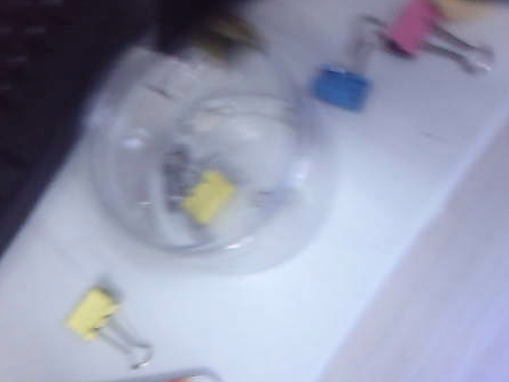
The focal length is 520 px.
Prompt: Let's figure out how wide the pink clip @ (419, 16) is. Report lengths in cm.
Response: About 1.7 centimetres

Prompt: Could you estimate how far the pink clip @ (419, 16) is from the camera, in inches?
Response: About 10.0 inches

